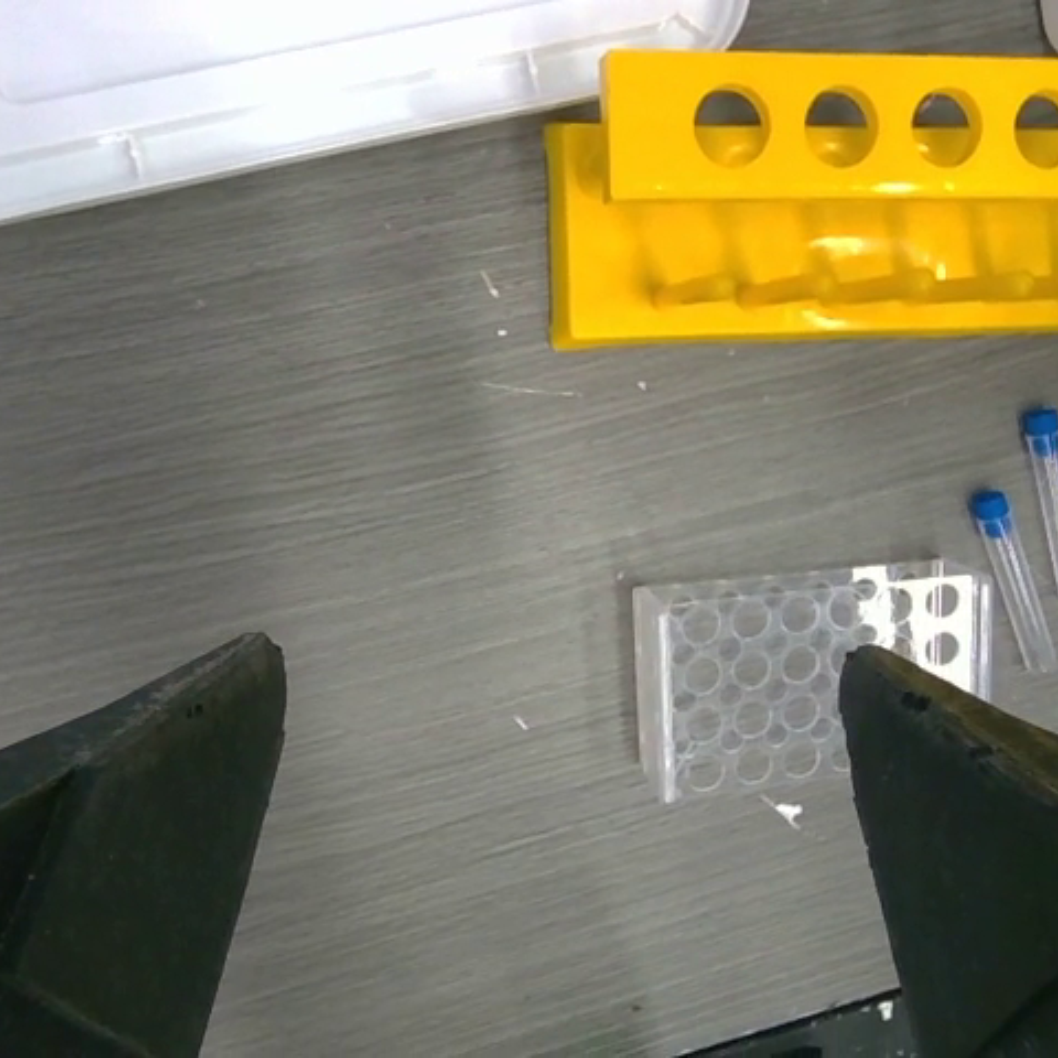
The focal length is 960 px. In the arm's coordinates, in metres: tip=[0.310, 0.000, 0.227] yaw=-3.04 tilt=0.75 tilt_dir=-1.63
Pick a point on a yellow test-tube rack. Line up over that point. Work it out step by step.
Yellow test-tube rack: at (832, 265)
Spot straight below the gripper: (480, 508)
Offset right in the image: about 0.128 m
Offset up in the image: about 0.091 m
Image right, in the arm's axes = (cos(yaw), sin(yaw)) = (cos(-3.04), sin(-3.04)) = (-0.995, -0.101)
Image up, in the arm's axes = (-sin(yaw), cos(yaw)) = (0.101, -0.995)
Move = offset right * image right + offset up * image up = 0.128 * (-0.995, -0.101) + 0.091 * (0.101, -0.995) = (-0.118, -0.103) m
New position = tip + move = (0.310, 0.000) + (-0.118, -0.103) = (0.192, -0.103) m
Length of the move = sqrt((-0.118)^2 + (-0.103)^2) = 0.157 m
Lined up to begin with (within 0.02 m)? 0.157 >= 0.02, so no
